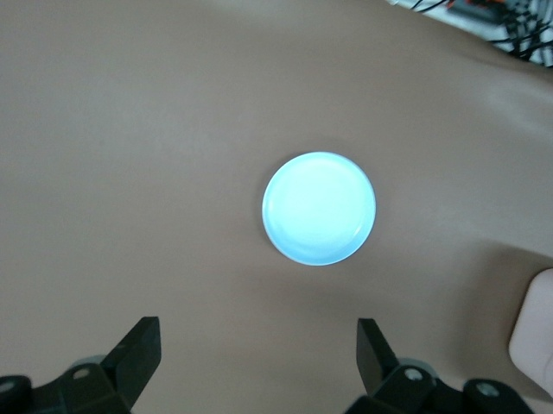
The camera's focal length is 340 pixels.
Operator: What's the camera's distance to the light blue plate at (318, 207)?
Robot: Approximately 56.0 centimetres
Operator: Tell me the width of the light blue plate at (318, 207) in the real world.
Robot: Approximately 18.7 centimetres
